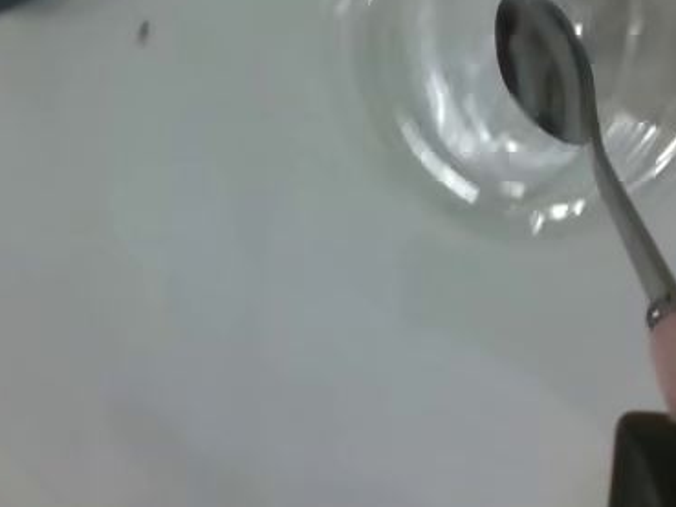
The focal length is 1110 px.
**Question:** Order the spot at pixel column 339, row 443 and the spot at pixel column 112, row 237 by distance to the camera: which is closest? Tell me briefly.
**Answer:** Going with the spot at pixel column 339, row 443.

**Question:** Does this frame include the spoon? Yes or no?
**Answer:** yes

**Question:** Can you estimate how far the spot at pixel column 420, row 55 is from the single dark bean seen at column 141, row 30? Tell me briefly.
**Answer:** Somewhere around 4.0 inches.

